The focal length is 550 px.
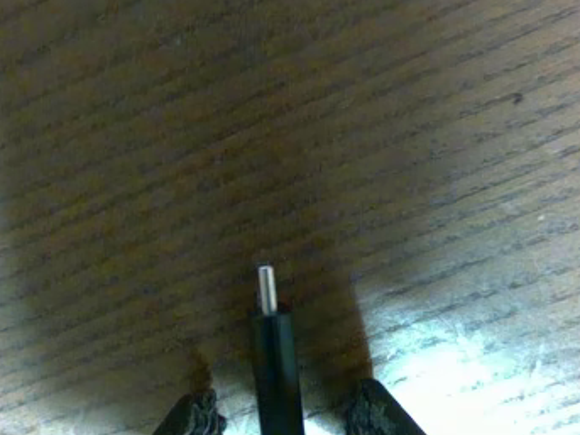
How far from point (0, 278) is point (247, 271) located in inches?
1.60

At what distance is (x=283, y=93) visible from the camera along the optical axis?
0.082 m

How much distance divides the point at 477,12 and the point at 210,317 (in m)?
0.062

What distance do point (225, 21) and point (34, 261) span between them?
4.8cm

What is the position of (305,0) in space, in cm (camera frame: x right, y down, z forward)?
(0.2, -3.1, 7.9)

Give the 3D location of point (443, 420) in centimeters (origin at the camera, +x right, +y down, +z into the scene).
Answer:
(2.7, 3.6, 9.8)

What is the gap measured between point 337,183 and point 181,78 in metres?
0.028

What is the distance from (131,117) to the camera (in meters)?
0.082

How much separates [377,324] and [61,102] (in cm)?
6.1

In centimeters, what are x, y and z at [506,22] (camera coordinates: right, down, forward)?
(3.1, -2.8, 8.1)

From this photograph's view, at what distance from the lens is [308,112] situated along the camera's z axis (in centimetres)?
8.3

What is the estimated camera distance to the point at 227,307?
91 mm

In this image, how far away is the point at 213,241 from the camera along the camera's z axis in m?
0.088

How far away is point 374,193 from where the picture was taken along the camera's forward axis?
0.285 feet

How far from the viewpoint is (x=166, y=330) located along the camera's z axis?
91mm

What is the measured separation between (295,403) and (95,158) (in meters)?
0.050

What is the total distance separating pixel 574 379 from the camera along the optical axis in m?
0.097

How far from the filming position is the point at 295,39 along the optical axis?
8.0 centimetres
